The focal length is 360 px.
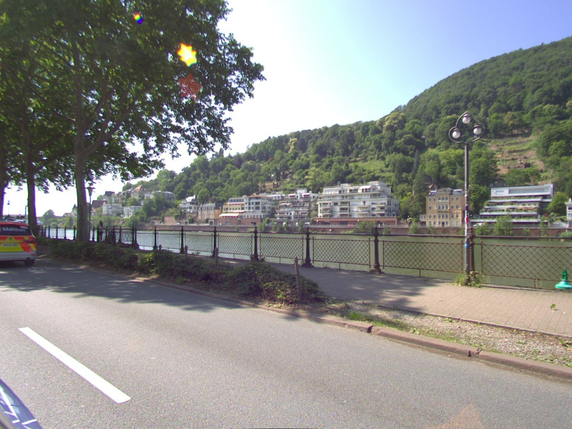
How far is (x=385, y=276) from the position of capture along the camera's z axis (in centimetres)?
966

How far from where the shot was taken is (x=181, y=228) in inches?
660

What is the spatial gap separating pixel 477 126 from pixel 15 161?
154ft

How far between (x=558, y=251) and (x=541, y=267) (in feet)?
1.55

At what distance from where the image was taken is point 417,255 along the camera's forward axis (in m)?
9.46

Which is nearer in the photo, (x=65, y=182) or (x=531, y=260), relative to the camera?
(x=531, y=260)

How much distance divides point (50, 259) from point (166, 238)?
4.95m

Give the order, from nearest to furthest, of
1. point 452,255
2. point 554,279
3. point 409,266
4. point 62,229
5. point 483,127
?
point 554,279 < point 483,127 < point 452,255 < point 409,266 < point 62,229

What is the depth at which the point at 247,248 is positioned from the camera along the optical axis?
1379cm

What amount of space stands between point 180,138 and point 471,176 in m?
19.5

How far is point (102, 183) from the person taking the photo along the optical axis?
4127 cm

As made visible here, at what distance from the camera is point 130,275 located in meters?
10.7

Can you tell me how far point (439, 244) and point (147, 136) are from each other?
21494 mm

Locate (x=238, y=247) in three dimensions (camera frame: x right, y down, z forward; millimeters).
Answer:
(-1858, 1260, 14087)

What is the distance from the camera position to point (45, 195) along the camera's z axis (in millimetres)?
50655

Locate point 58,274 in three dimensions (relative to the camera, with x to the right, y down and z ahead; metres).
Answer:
(-7.12, 1.83, 11.10)

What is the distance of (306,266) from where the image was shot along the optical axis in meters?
11.7

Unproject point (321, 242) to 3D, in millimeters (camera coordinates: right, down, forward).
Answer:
(1129, 873, 11494)

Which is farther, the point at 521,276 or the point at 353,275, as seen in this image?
the point at 353,275

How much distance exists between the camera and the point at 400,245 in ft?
32.3

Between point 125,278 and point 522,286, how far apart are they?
10224 mm

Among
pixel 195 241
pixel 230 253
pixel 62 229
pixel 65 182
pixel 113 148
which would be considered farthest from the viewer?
pixel 65 182

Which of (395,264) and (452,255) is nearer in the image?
(452,255)
